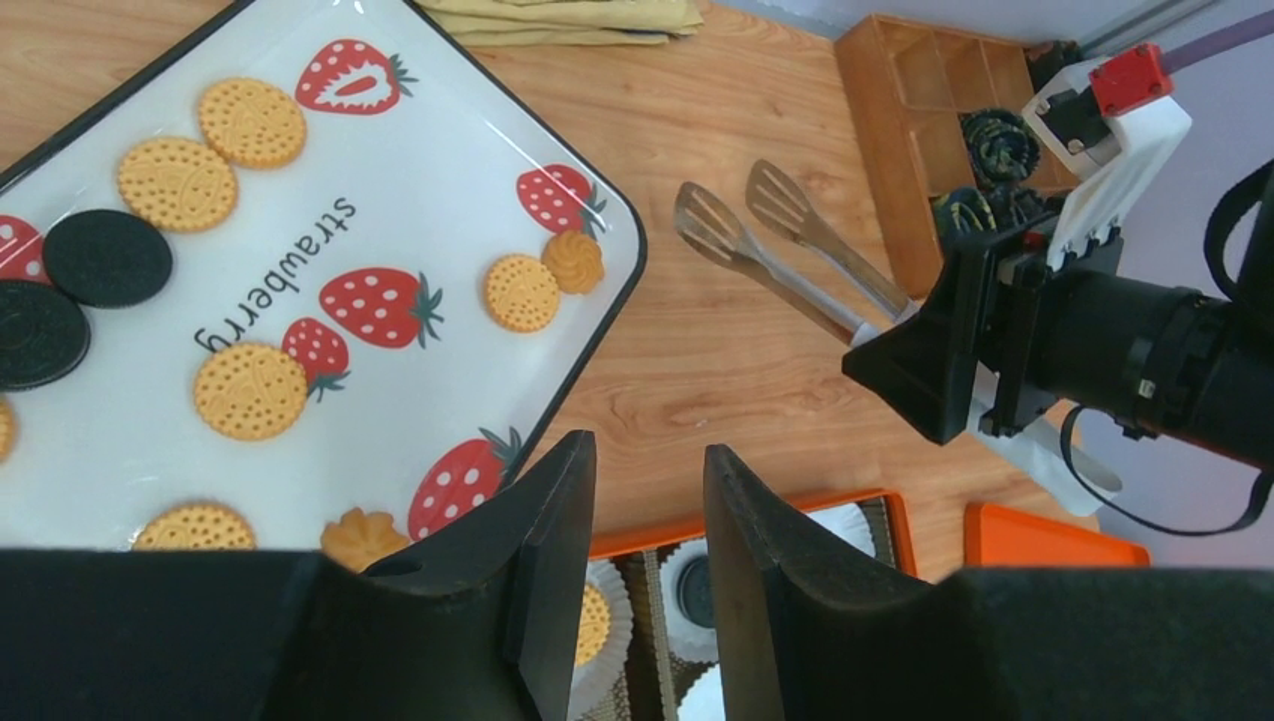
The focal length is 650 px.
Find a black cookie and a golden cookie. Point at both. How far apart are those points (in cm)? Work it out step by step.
Black cookie: at (108, 254), depth ~ 29.4 cm
Golden cookie: at (179, 187), depth ~ 31.4 cm
Offset in the image plane ~ 4.1 cm
Depth offset = 31.4 - 29.4 = 2.0 cm
Straight-line distance = sqrt(offset in the image plane**2 + depth offset**2) = sqrt(4.1**2 + 2.0**2) = 4.6 cm
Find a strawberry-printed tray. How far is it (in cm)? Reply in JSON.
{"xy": [338, 271], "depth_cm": 35.3}
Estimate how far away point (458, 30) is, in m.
0.404
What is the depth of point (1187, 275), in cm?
69.6
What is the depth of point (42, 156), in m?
0.291
